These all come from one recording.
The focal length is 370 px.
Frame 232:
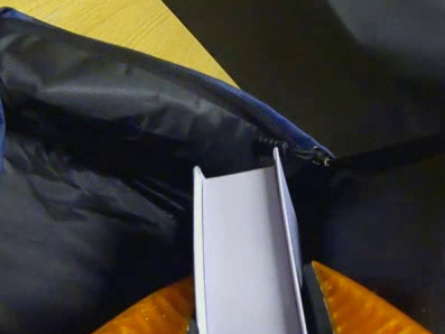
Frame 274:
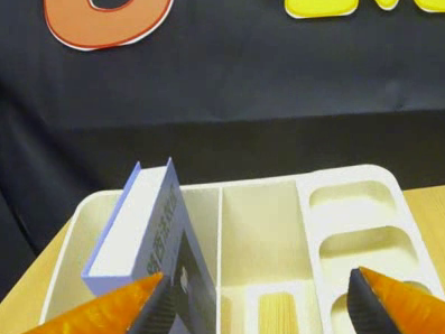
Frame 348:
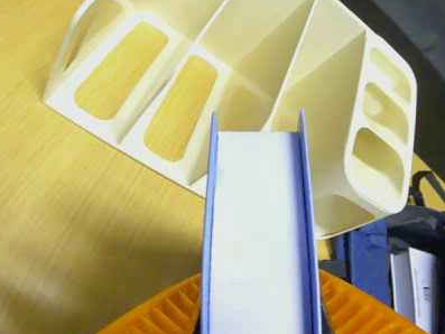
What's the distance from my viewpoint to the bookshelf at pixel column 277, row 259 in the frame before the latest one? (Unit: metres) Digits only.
0.406

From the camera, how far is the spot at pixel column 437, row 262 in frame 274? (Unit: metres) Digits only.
0.408

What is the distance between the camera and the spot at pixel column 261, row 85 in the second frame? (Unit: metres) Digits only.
0.531

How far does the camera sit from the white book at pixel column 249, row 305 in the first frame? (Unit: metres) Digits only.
0.113

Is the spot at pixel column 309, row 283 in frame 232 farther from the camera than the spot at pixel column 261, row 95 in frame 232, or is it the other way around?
spot at pixel column 261, row 95 in frame 232

